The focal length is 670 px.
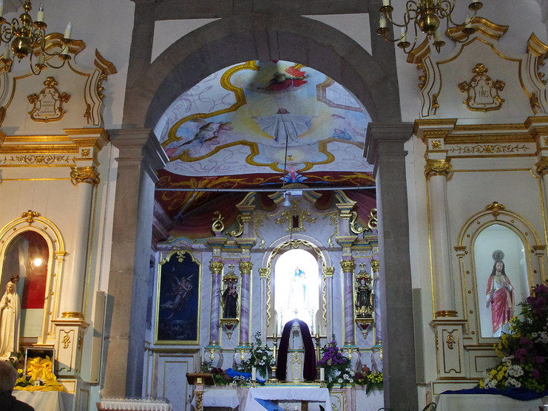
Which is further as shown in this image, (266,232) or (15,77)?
(266,232)

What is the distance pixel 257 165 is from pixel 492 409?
8.87 metres

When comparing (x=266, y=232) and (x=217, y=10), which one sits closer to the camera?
(x=217, y=10)

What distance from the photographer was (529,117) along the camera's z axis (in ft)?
24.7

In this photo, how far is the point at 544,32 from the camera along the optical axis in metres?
8.37

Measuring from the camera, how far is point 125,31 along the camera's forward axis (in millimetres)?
8701

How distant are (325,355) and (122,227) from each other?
23.6 feet

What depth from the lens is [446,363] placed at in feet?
22.5

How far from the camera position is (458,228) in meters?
7.48

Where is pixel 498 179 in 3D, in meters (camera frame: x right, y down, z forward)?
(2.53, -0.29, 7.64)

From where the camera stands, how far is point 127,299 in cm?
746

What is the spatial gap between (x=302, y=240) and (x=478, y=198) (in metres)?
7.96

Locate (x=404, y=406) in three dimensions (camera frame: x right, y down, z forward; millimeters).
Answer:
(1329, 2039, 6861)

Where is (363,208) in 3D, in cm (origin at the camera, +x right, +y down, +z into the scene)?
(203, 6, 1531)

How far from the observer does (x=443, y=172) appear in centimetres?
755

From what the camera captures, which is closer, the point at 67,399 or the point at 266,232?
the point at 67,399

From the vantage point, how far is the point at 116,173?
8014mm

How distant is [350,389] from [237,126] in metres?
5.61

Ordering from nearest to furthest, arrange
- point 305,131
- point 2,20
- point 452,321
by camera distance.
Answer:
point 2,20
point 452,321
point 305,131

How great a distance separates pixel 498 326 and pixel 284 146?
7058 mm

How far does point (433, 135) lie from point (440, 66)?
0.96 meters

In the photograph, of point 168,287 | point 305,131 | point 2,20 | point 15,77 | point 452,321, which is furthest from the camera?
point 168,287

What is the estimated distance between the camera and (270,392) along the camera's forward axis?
1218cm
